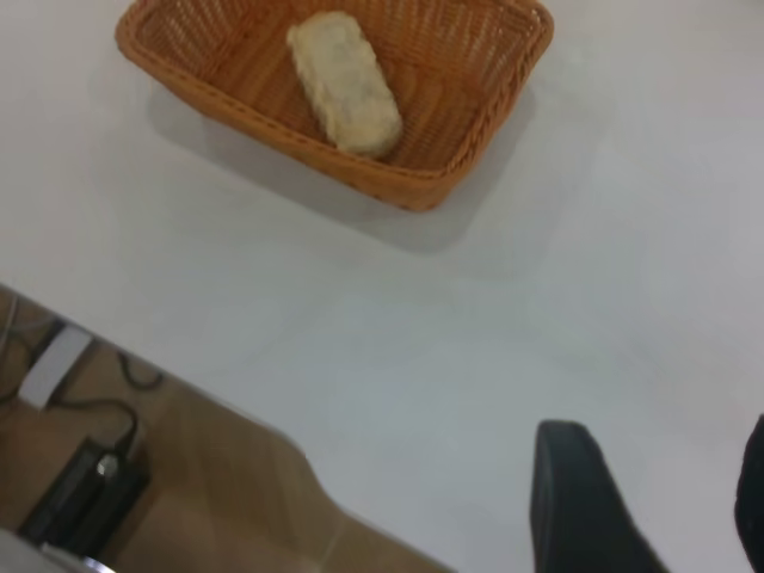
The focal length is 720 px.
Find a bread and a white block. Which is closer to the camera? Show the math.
Bread: at (344, 81), depth ≈ 57.0 cm
White block: at (55, 364), depth ≈ 145.3 cm
Compare the depths: 57.0 < 145.3
Answer: bread
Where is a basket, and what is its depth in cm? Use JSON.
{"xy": [412, 191], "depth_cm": 50.2}
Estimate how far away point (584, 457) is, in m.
0.108
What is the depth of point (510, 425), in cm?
51.4
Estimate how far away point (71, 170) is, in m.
0.599
